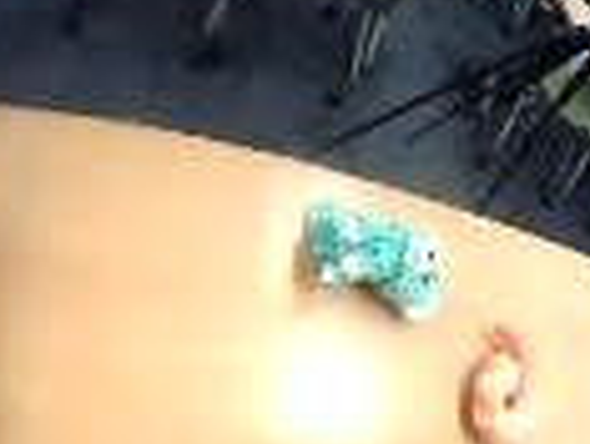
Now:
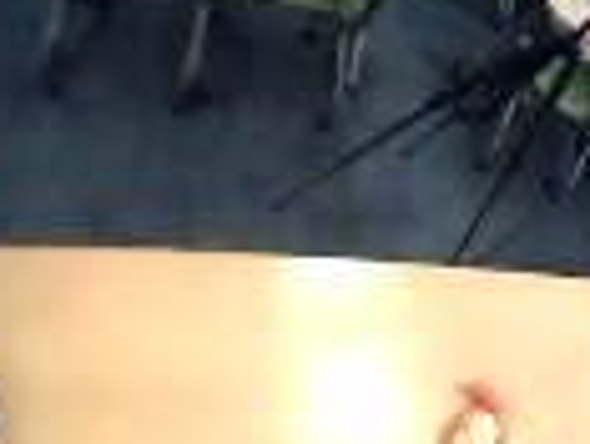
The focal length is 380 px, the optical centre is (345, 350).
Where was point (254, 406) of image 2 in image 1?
[286, 309]
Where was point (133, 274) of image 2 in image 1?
[173, 155]
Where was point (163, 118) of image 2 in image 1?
[177, 71]
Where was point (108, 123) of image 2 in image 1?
[121, 68]
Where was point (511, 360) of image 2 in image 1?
[527, 315]
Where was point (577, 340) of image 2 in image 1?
[587, 312]
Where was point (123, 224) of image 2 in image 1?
hidden
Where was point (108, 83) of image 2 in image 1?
[126, 30]
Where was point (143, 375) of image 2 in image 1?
[170, 258]
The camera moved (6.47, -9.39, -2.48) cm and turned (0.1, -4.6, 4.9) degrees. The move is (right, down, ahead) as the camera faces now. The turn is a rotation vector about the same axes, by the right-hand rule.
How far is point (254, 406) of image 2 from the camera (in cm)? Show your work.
In image 1: (286, 309)
Lens distortion: small
Without the rotation = (286, 309) rotated by (-0.1, 4.6, -4.9) degrees = (314, 314)
Disparity in y = 314 - 406 = -92 px
Pixels from centre = 314 - 350 = -36 px
Depth = (focal length * move down - pixels from centre * move ahead) / disparity = (380 * (-9.39) - (-36) * (-2.48)) / (-92) = (-3568.2 - 89.28) / (-92) = -3657.48 / (-92) = 39.8 cm
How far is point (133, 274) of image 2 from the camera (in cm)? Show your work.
In image 1: (173, 155)
Lens distortion: too large to triangulate
Depth ≈ 35.6 cm
